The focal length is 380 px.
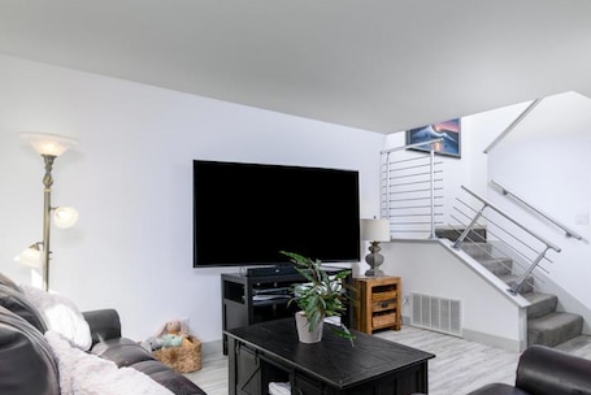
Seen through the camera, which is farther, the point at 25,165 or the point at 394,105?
the point at 394,105

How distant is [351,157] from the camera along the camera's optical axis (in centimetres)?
467

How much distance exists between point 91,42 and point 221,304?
2.33 metres

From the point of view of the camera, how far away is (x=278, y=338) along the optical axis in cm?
233

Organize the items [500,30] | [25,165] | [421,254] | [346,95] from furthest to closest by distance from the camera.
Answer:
[421,254] → [346,95] → [25,165] → [500,30]

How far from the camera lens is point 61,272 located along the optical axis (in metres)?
2.90

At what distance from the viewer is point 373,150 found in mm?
4919

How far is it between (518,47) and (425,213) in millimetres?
2766

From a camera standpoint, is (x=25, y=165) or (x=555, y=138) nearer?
(x=25, y=165)

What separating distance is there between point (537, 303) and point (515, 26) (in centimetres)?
282

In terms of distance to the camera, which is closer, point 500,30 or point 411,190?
point 500,30

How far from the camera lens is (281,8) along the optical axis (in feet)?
7.34

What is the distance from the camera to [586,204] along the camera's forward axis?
4.09 meters

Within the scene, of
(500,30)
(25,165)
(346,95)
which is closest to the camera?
(500,30)

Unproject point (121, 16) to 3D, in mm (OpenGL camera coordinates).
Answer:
(-999, 1037, -2317)

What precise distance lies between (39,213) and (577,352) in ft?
15.6

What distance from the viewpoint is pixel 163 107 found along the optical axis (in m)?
3.45

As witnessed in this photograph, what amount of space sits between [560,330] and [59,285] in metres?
4.49

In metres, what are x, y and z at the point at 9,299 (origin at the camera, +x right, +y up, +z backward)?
(-0.85, -0.31, -1.15)

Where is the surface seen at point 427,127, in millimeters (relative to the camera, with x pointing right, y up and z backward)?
(1920, 988, -5526)

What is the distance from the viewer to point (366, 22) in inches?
92.9

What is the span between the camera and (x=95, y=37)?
2.56m

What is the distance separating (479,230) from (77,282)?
490 cm
